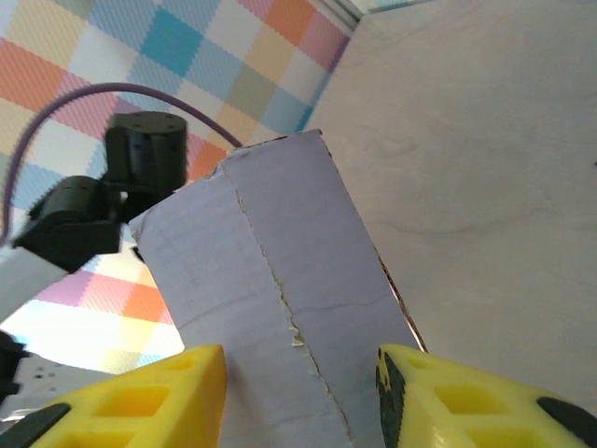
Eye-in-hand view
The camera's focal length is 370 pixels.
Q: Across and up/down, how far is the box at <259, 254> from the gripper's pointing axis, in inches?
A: 0.4 inches to the left and 0.9 inches up
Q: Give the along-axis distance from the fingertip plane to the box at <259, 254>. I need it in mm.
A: 18 millimetres
